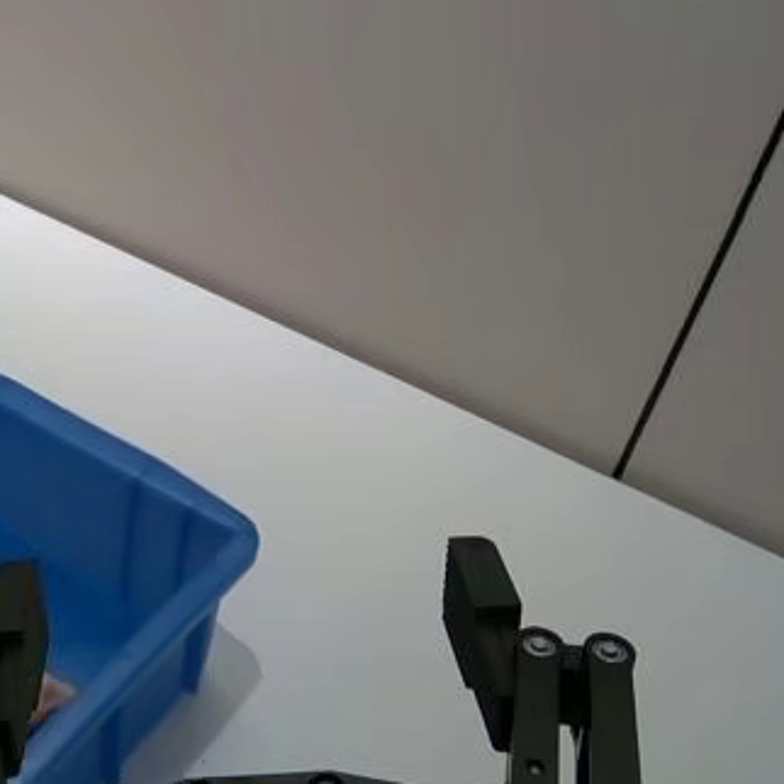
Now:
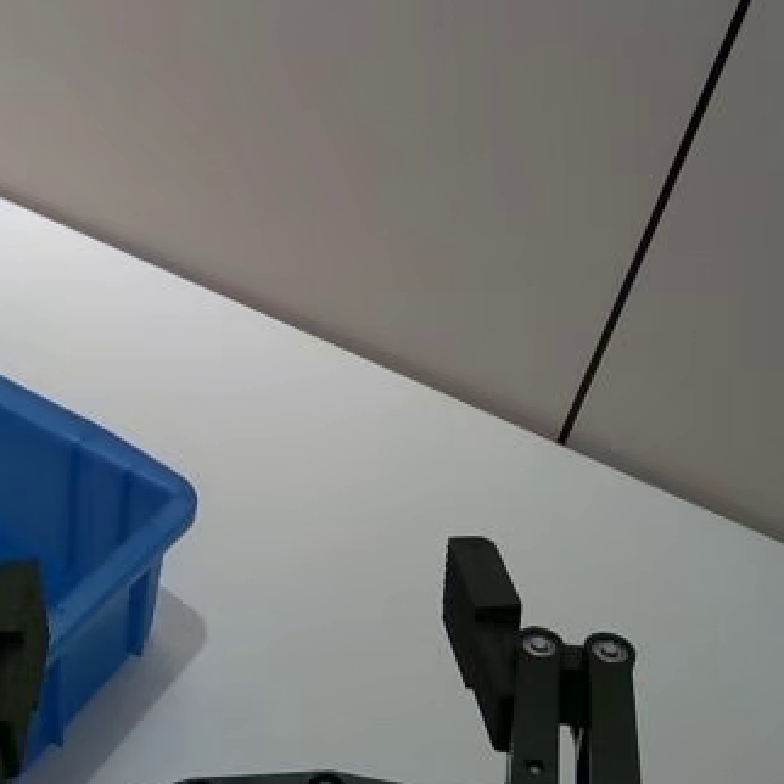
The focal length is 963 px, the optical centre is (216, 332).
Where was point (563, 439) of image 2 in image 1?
[618, 474]
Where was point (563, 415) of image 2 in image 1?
[619, 450]
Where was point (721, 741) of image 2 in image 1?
out of view
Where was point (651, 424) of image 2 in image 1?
[710, 462]
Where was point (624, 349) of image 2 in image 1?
[685, 385]
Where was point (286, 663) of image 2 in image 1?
[342, 704]
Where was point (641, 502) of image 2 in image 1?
[700, 542]
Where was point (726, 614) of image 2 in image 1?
out of view
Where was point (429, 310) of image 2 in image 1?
[482, 340]
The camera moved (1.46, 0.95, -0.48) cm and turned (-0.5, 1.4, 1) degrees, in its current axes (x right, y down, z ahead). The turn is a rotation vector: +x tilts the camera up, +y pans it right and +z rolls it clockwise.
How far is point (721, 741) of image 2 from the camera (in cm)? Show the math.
Match in image 1: out of view, so can't triangulate
Depth by eye ≈ 36.4 cm
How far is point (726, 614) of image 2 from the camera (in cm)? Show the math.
Match in image 1: out of view, so can't triangulate
Depth by eye ≈ 41.9 cm
